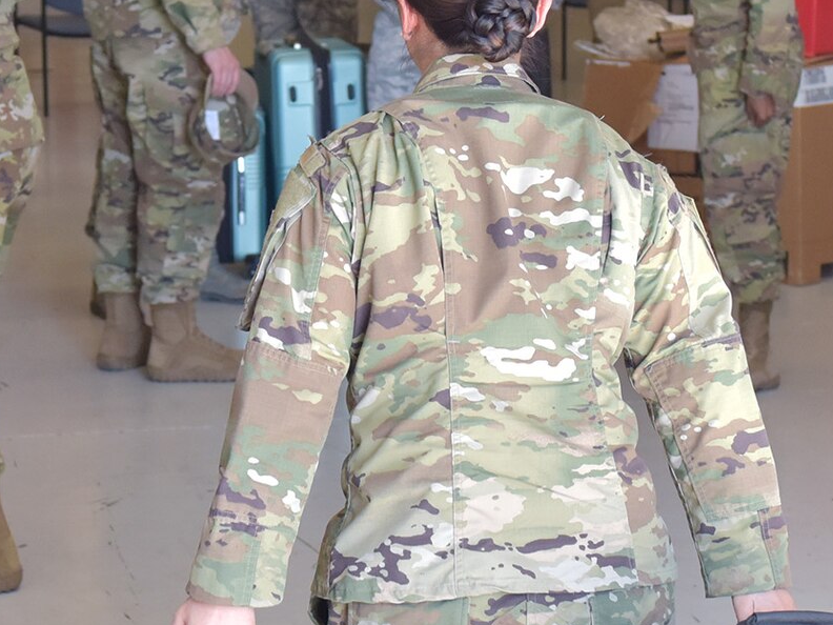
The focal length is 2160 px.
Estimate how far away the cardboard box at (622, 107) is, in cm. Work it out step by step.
Opposite edges: (632, 59), (632, 145)
Real size ≈ 27.1 cm
Apparent size = 145 − 59 = 86 px
Depth = focal length × real size / apparent size = 2160 × 27.1 / 86 = 680.7 cm
